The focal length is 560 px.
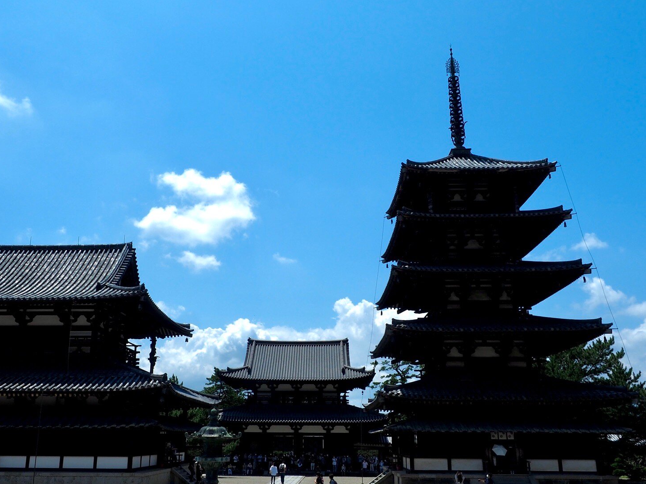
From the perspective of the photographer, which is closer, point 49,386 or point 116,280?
point 49,386

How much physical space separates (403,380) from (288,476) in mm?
15303

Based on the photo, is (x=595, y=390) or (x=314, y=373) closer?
(x=595, y=390)

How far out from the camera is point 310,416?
163 ft

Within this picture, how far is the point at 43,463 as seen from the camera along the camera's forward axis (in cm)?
2715

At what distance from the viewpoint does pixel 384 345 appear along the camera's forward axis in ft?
108

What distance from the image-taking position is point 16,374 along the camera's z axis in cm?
2769

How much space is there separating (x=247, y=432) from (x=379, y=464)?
12.7 m

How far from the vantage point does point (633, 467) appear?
40.4 m

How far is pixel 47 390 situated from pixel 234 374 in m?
27.9

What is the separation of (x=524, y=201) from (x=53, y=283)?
93.0ft

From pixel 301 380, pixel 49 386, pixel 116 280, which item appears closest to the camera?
pixel 49 386

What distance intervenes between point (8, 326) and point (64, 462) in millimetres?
8443

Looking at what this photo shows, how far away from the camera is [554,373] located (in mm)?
45127

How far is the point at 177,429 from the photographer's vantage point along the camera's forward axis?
103ft

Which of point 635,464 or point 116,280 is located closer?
point 116,280

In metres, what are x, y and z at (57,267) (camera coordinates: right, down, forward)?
(-16.40, 1.63, 33.64)

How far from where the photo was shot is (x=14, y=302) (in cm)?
2844

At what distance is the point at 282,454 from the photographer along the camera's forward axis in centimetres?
5024

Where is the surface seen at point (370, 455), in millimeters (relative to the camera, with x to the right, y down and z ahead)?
(4402, 20155, 52699)

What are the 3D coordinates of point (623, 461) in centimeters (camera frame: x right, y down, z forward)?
(2125, 1558, 4054)

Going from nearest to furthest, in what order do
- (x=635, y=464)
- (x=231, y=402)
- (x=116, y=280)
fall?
(x=116, y=280)
(x=635, y=464)
(x=231, y=402)

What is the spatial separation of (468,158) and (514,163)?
2.90 meters
